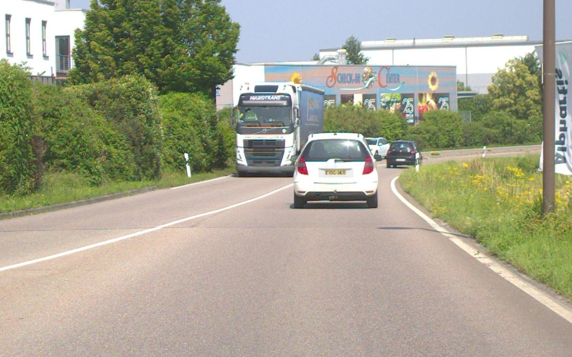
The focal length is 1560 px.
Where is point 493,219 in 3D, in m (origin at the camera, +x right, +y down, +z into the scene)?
(3.31, 0.64, 24.93)

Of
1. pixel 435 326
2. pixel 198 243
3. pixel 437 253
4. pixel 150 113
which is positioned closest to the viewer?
pixel 435 326

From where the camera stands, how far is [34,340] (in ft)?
35.7

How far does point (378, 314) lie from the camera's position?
41.8 ft

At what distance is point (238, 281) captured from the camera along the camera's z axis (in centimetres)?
1579

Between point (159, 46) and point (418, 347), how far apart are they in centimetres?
5696

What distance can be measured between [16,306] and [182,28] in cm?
5443

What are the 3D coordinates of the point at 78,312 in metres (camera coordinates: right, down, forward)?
(-1.71, 1.10, 12.87)

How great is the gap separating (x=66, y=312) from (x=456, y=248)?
27.5 ft

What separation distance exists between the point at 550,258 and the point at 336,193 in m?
15.3

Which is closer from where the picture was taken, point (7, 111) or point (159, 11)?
point (7, 111)

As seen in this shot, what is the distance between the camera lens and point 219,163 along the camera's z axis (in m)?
66.4

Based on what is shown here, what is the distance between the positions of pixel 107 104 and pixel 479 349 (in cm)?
4024

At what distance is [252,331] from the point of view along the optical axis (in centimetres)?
1160

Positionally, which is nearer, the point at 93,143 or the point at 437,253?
the point at 437,253

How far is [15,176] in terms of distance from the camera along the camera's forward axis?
3409 centimetres

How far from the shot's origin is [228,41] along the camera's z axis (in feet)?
223

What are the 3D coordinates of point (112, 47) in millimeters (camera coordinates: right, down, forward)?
(-7423, -5596, 66705)

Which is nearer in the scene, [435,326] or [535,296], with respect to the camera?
[435,326]

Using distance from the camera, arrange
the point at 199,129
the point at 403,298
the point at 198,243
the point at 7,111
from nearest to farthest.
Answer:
the point at 403,298
the point at 198,243
the point at 7,111
the point at 199,129

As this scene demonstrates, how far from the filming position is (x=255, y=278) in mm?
16107

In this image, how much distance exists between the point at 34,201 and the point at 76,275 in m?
16.1

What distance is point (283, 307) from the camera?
13367mm
